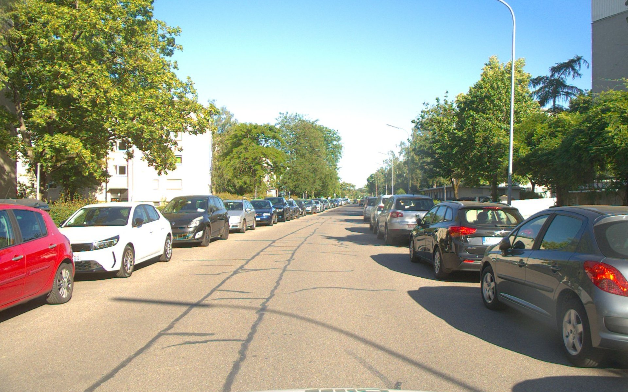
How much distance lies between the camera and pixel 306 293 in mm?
8567

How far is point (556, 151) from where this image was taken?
20.0 metres

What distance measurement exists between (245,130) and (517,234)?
5779 cm

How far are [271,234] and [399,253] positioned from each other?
9.09m

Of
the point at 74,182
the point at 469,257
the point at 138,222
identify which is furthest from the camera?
the point at 74,182

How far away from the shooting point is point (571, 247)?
18.0ft

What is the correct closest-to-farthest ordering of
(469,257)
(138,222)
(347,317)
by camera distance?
(347,317) → (469,257) → (138,222)

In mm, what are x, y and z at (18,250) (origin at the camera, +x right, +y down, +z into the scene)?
(-3880, 708, 6806)

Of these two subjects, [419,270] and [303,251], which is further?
[303,251]

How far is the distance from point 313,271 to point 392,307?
12.6 ft

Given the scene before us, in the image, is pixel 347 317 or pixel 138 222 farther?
pixel 138 222

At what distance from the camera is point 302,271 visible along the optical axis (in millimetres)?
11199

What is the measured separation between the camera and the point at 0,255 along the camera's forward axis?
245 inches

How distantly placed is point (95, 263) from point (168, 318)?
3.55 meters

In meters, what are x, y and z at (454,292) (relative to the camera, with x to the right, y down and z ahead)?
(2.33, 1.64, 9.09)

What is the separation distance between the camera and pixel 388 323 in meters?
6.70

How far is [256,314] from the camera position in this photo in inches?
278

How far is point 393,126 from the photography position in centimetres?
5583

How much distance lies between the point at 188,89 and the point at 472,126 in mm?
14011

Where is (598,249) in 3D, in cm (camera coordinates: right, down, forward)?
(261, 50, 493)

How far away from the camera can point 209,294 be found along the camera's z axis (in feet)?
28.5

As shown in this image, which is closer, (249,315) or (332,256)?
(249,315)

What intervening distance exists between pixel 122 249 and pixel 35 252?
2970 millimetres
